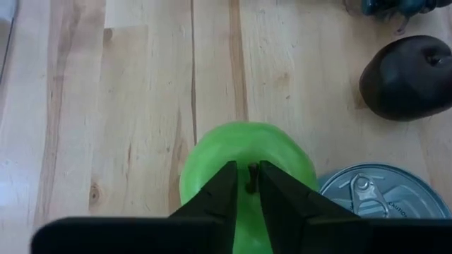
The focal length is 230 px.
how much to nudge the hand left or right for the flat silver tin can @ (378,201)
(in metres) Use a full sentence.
The off-center distance of the flat silver tin can @ (378,201) from the gripper centerline is 0.08 m to the right.
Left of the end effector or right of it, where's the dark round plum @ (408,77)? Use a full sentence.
The lateral correction needed for the dark round plum @ (408,77) is to the right.
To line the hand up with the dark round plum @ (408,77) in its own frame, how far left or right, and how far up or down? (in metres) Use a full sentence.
To line the gripper up with the dark round plum @ (408,77) in its own frame, it should move 0.10 m to the right and 0.04 m up.
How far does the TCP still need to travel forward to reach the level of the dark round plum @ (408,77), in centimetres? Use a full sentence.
Measured along the approach axis, the fingertips are short of the dark round plum @ (408,77) by 5 cm.
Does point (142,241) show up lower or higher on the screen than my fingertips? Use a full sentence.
In the image, point (142,241) appears lower than the fingertips.
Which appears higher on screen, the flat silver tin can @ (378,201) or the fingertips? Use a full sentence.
The fingertips are higher in the 2D image.
